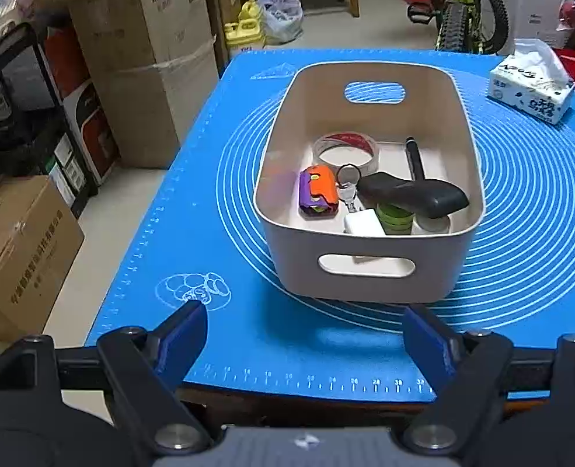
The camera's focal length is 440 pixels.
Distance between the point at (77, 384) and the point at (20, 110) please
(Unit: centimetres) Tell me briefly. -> The 3D distance between the point at (77, 384) and the point at (20, 110) comes to 133.0 centimetres.
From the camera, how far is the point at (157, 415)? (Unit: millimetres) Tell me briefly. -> The estimated depth of the point at (157, 415) from the camera is 66 millimetres.
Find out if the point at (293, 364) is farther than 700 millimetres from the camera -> no
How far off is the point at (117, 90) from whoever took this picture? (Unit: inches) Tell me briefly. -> The point at (117, 90) sits 46.3 inches from the camera.
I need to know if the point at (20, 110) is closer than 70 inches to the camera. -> yes
